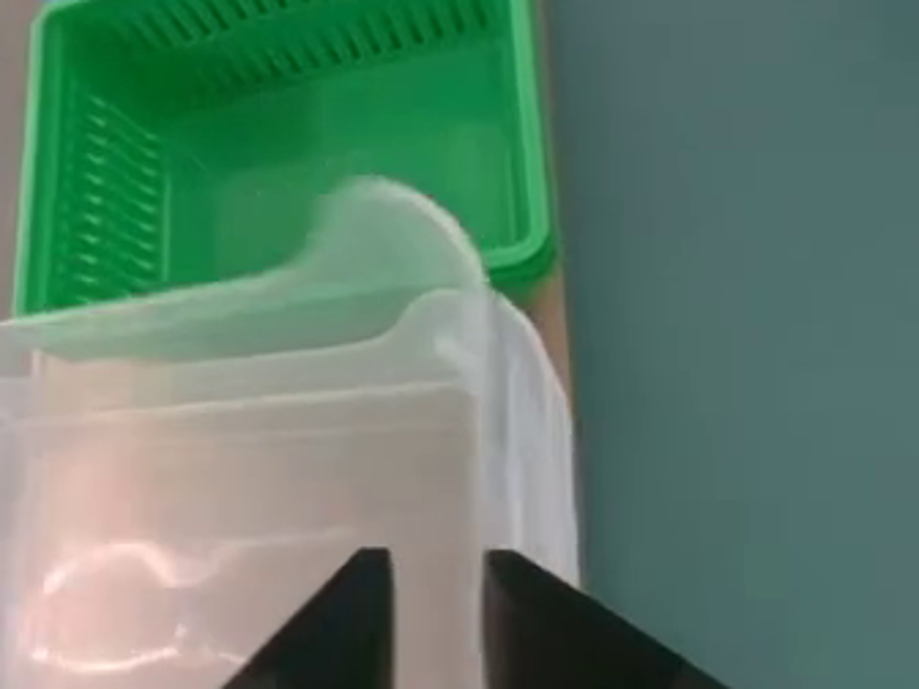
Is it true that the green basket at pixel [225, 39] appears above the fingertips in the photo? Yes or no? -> yes
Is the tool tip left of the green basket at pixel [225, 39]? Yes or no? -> no
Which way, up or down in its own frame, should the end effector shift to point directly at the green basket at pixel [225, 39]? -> up
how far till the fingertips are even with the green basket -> approx. 250mm
